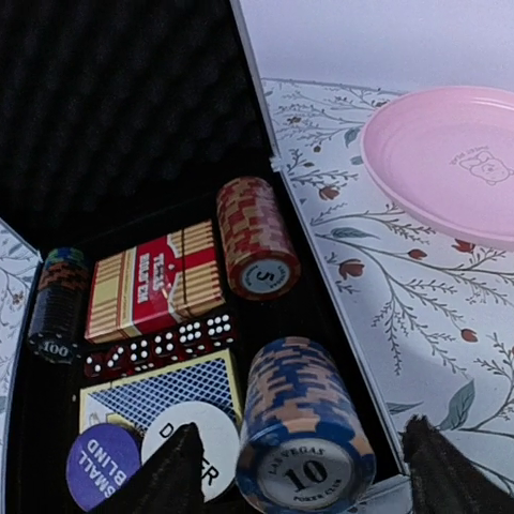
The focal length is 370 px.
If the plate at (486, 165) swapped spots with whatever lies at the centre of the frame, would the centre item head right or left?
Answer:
Right
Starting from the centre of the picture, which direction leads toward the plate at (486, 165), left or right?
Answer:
Right
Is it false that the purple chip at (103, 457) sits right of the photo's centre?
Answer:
Yes
